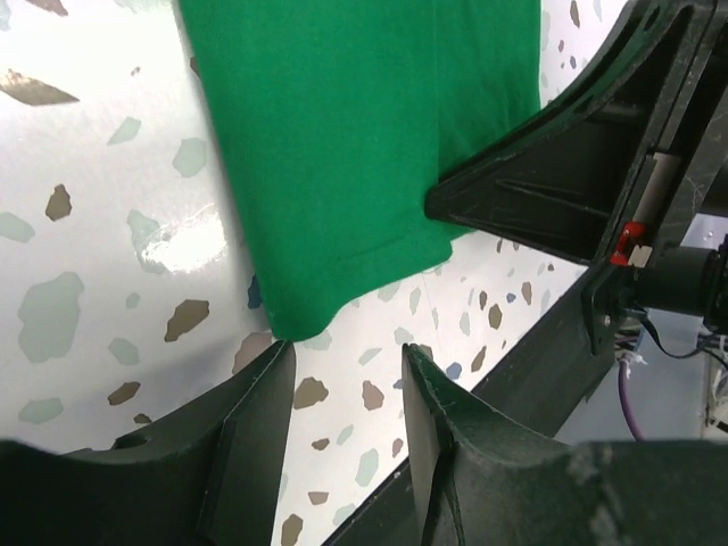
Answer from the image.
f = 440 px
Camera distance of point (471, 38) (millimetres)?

Looks like 229 millimetres.

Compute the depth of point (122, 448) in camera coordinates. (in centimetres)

Approximately 6.5 centimetres.

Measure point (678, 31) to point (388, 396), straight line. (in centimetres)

Straight line: 19.6 centimetres.

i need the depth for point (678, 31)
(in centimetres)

That's 14.6 centimetres.

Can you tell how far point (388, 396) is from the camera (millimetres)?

About 238 millimetres.

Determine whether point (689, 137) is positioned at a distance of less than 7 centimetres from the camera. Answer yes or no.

No.

